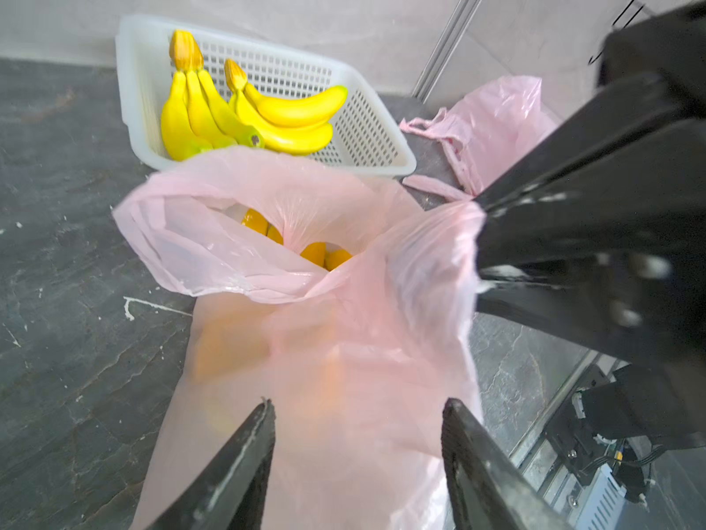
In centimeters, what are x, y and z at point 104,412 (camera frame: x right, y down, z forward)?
(-20.3, 11.3, 25.1)

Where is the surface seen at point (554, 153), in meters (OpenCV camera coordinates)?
(0.052, -0.027, 0.074)

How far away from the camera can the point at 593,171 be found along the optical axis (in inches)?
2.51

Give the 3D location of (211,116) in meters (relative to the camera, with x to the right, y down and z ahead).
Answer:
(-0.183, -0.180, 0.379)

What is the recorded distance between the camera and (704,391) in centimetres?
7.1

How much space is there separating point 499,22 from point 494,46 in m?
0.05

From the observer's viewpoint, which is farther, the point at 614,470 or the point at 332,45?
the point at 332,45

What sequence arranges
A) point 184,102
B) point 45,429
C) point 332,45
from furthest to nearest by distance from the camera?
point 332,45 > point 184,102 > point 45,429

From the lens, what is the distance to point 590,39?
56.7cm

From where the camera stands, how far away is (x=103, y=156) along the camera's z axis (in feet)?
1.21

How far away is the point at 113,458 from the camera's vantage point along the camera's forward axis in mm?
240

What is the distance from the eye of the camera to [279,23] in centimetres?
54.8

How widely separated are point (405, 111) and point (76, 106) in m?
0.65

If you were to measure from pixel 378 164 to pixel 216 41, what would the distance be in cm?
28.7

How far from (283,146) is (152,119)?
158mm

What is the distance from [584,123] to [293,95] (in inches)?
21.04

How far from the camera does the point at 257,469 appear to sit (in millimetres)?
78

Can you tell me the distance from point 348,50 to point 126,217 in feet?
2.29

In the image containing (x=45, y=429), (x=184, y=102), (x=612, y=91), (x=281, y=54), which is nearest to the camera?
(x=612, y=91)

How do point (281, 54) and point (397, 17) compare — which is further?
point (397, 17)

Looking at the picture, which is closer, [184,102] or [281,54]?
[184,102]

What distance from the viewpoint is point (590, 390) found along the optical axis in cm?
42.8

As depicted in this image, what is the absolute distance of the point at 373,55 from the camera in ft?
2.30
